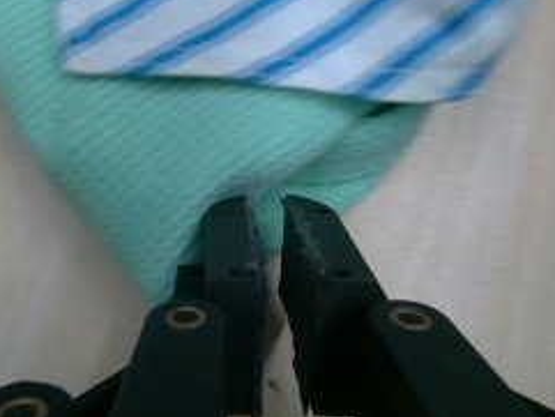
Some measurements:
The real-world distance between the point at <254, 104> and the point at <277, 328> is approximately 4.9cm.
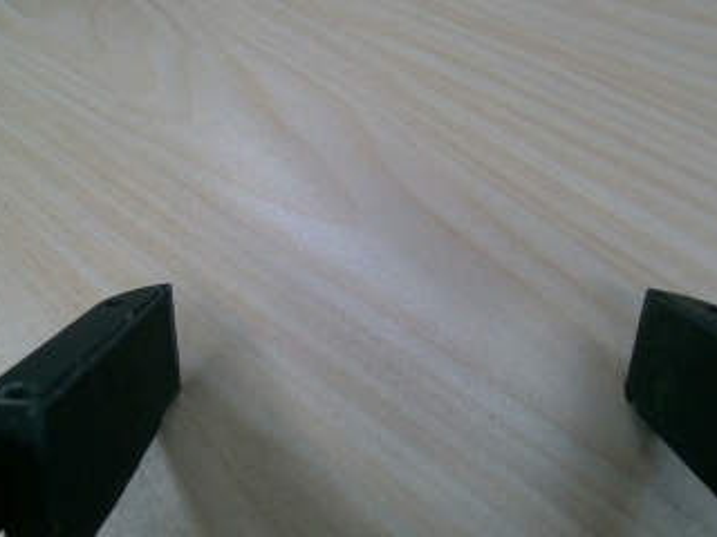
The real-world distance between the point at <314, 215> and the point at <119, 312> is approximately 5.7cm.
